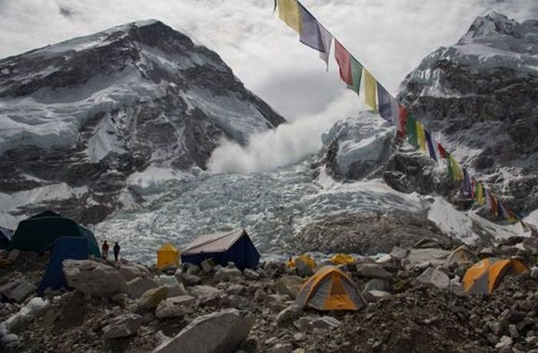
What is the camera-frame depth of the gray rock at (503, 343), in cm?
722.3
